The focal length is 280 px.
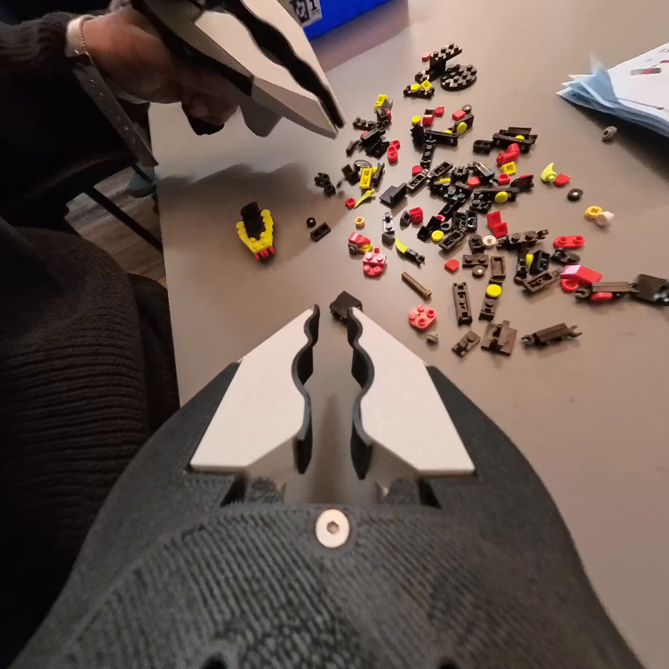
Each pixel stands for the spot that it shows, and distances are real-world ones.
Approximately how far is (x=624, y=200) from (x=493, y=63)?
0.19 m

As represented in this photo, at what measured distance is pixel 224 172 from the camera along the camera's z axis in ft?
0.99

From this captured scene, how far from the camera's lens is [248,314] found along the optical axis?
0.22 metres

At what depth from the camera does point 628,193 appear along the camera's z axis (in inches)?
7.21

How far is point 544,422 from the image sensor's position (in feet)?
0.48

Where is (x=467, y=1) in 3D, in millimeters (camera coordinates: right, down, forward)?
(148, -371, 313)

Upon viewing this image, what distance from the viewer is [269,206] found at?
26.3 cm

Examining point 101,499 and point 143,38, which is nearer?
point 101,499

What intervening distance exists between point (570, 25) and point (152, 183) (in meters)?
1.87

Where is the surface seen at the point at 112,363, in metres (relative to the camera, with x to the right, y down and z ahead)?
(-0.141, 0.018, 0.177)

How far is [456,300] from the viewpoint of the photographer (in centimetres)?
17.9

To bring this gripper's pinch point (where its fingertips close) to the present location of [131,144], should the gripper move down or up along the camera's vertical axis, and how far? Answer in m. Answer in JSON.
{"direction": "up", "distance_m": 0.171}

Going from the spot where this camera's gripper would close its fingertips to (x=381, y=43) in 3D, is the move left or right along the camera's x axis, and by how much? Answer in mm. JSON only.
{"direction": "right", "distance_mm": 54}

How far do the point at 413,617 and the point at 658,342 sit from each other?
7.73 inches

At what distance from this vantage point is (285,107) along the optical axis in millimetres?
195

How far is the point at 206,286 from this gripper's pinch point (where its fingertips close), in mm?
145

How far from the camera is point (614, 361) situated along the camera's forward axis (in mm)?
150

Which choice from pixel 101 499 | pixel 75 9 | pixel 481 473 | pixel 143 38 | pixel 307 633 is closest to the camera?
pixel 307 633

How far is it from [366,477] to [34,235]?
0.31 meters

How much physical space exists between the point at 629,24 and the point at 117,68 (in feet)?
1.40

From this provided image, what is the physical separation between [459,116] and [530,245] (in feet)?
0.47

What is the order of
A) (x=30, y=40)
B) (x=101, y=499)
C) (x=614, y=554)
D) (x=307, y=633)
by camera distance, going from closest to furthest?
(x=307, y=633)
(x=614, y=554)
(x=101, y=499)
(x=30, y=40)

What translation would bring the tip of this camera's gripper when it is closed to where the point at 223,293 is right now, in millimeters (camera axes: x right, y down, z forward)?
(-93, -20, 83)

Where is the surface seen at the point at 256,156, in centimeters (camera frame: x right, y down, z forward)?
(-8.3, -18.9, 29.8)

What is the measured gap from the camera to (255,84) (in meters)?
0.18

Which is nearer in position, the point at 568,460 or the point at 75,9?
the point at 568,460

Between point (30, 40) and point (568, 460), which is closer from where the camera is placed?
point (568, 460)
